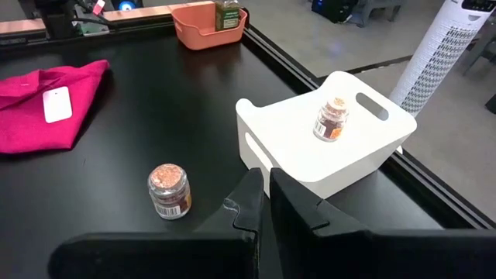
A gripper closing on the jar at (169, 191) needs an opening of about 39 mm.
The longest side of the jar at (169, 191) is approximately 61 mm.
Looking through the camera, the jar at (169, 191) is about 247 mm away.
